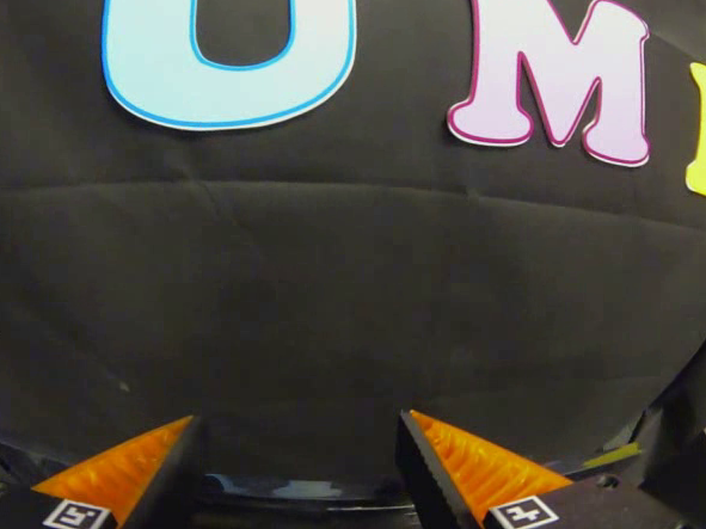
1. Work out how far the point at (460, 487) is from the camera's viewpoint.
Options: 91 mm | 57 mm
91 mm
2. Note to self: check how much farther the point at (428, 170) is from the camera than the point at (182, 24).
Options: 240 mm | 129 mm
129 mm
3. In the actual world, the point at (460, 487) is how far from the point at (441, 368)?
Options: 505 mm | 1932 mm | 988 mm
505 mm
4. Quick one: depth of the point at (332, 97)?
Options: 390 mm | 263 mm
390 mm
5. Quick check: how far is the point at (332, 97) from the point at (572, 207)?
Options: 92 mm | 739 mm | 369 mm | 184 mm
369 mm
